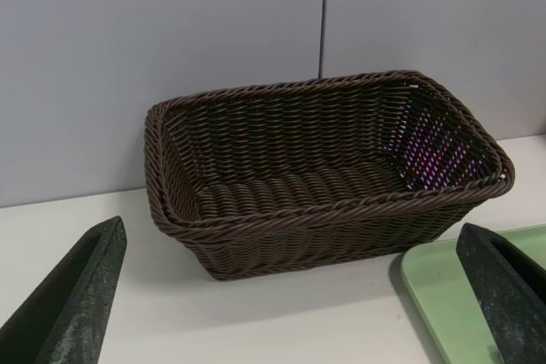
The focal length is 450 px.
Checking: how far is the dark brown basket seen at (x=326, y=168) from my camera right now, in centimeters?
51.5 centimeters
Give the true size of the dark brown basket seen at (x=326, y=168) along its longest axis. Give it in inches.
11.8 inches
